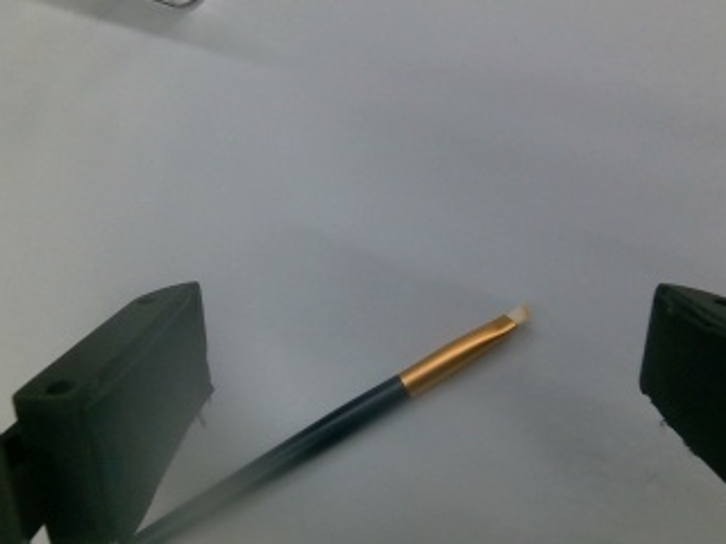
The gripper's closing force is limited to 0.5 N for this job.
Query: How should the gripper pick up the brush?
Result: Grip it gently across the handle and avoid squashing the bristles.
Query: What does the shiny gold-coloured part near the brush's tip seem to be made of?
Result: Metal
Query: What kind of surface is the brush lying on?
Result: It is lying on a plain, pale white or grey surface.
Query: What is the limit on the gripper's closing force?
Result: 0.5 N
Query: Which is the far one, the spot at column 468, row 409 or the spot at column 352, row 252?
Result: the spot at column 352, row 252
